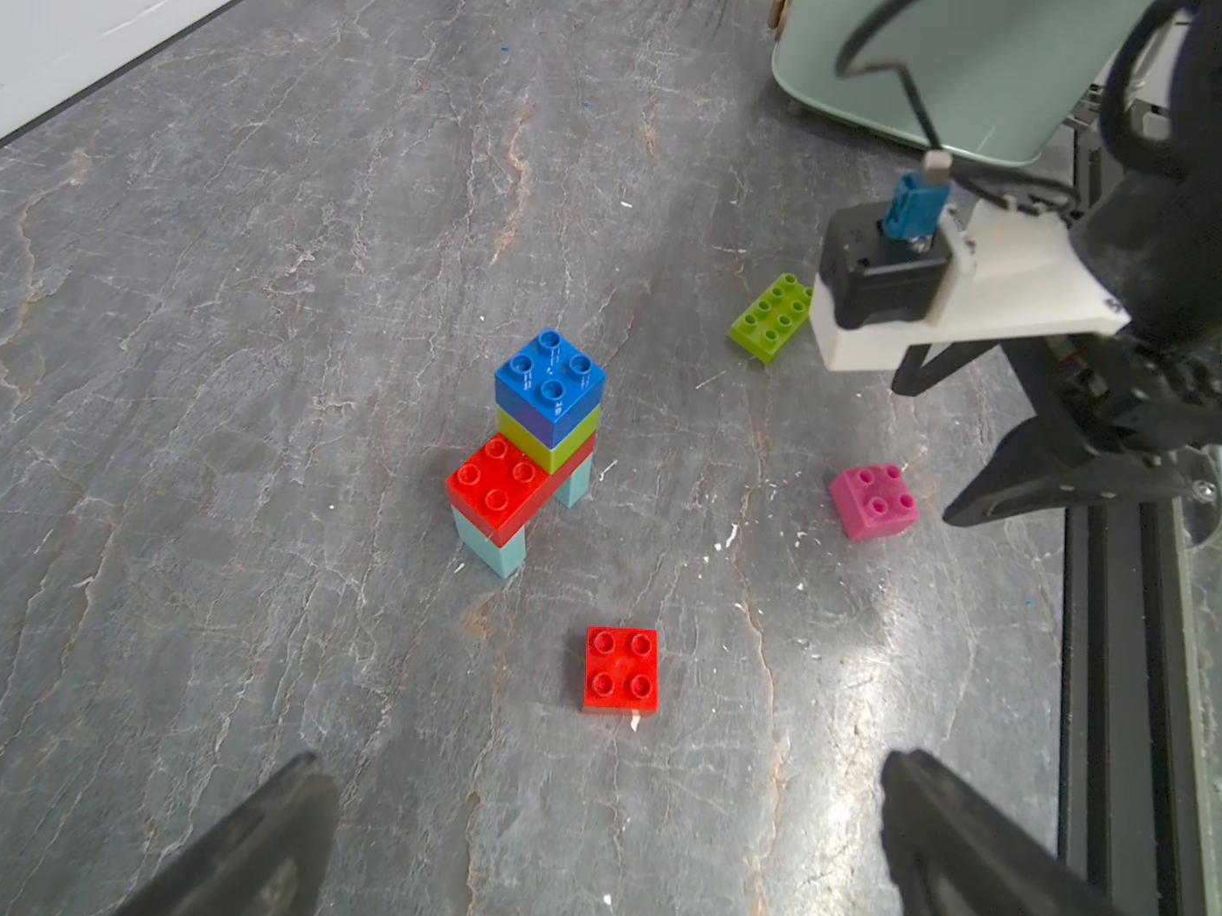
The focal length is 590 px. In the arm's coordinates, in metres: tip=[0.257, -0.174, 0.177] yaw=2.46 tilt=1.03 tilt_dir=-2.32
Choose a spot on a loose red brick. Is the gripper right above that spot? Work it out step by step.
Loose red brick: pixel (619, 669)
Spot straight below the gripper: (565, 810)
Gap right in the image ≈ 0.021 m
Gap up in the image ≈ 0.049 m
Image right, in the arm's axes = (cos(yaw), sin(yaw)) = (cos(2.46), sin(2.46)) = (-0.777, 0.630)
Image up, in the arm's axes = (-sin(yaw), cos(yaw)) = (-0.630, -0.777)
Move = gap right · image right + gap up · image up = 0.021 · (-0.777, 0.630) + 0.049 · (-0.630, -0.777) = (-0.047, -0.025) m
New position = tip + move = (0.257, -0.174) + (-0.047, -0.025) = (0.210, -0.199) m
Distance to move = √((-0.047)² + (-0.025)²) = 0.053 m
Lined up (within 0.02 m)? 0.053 ≥ 0.02, so no
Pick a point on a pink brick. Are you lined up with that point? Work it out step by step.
Pink brick: pixel (873, 501)
Spot straight below the gripper: (565, 810)
Gap right in the image ≈ 0.153 m
Gap up in the image ≈ 0.128 m
Image right, in the arm's axes = (cos(yaw), sin(yaw)) = (cos(2.46), sin(2.46)) = (-0.777, 0.630)
Image up, in the arm's axes = (-sin(yaw), cos(yaw)) = (-0.630, -0.777)
Move = gap right · image right + gap up · image up = 0.153 · (-0.777, 0.630) + 0.128 · (-0.630, -0.777) = (-0.200, -0.003) m
New position = tip + move = (0.257, -0.174) + (-0.200, -0.003) = (0.057, -0.177) m
Distance to move = √((-0.200)² + (-0.003)²) = 0.200 m
Lined up (within 0.02 m)? 0.200 ≥ 0.02, so no
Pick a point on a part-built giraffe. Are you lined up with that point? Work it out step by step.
Part-built giraffe: pixel (532, 451)
Spot straight below the gripper: (565, 810)
Gap right in the image ≈ -0.020 m
Gap up in the image ≈ 0.120 m
Image right, in the arm's axes = (cos(yaw), sin(yaw)) = (cos(2.46), sin(2.46)) = (-0.777, 0.630)
Image up, in the arm's axes = (-sin(yaw), cos(yaw)) = (-0.630, -0.777)
Move = gap right · image right + gap up · image up = -0.020 · (-0.777, 0.630) + 0.120 · (-0.630, -0.777) = (-0.060, -0.106) m
New position = tip + move = (0.257, -0.174) + (-0.060, -0.106) = (0.197, -0.280) m
Distance to move = √((-0.060)² + (-0.106)²) = 0.122 m
Lined up (within 0.02 m)? 0.122 ≥ 0.02, so no
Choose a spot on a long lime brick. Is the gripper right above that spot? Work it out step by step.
Long lime brick: pixel (770, 315)
Spot straight below the gripper: (565, 810)
Gap right in the image ≈ 0.123 m
Gap up in the image ≈ 0.257 m
Image right, in the arm's axes = (cos(yaw), sin(yaw)) = (cos(2.46), sin(2.46)) = (-0.777, 0.630)
Image up, in the arm's axes = (-sin(yaw), cos(yaw)) = (-0.630, -0.777)
Move = gap right · image right + gap up · image up = 0.123 · (-0.777, 0.630) + 0.257 · (-0.630, -0.777) = (-0.257, -0.122) m
New position = tip + move = (0.257, -0.174) + (-0.257, -0.122) = (0.000, -0.296) m
Distance to move = √((-0.257)² + (-0.122)²) = 0.284 m
Lined up (within 0.02 m)? 0.284 ≥ 0.02, so no
